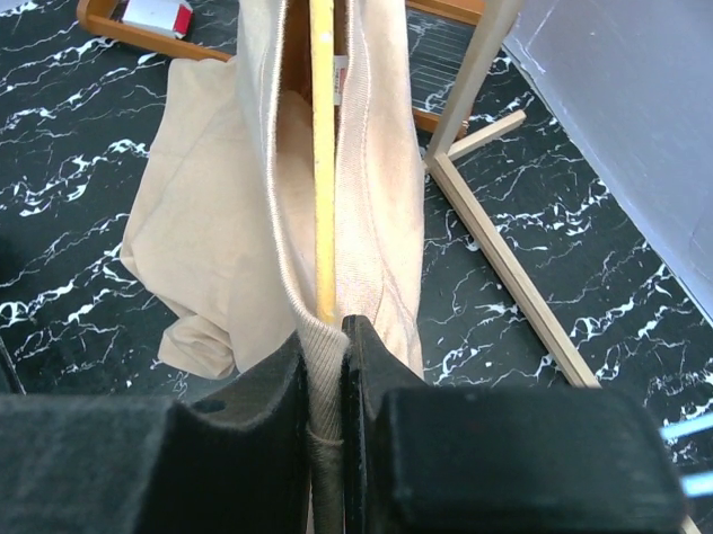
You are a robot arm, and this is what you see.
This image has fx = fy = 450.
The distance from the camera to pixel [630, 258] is 534 mm.
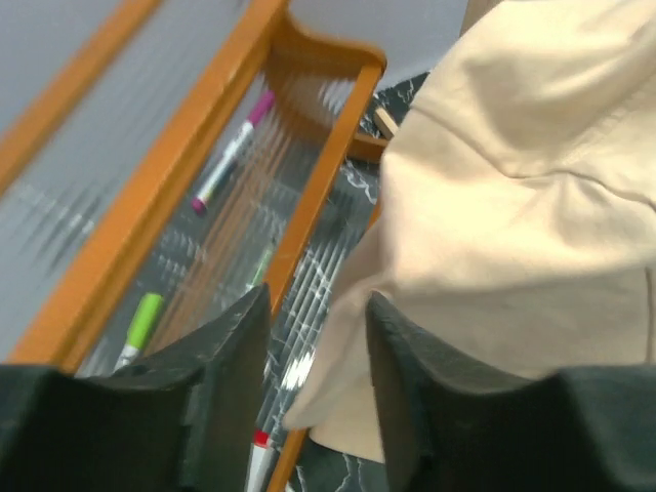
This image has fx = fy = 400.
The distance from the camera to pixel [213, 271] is 330 mm.
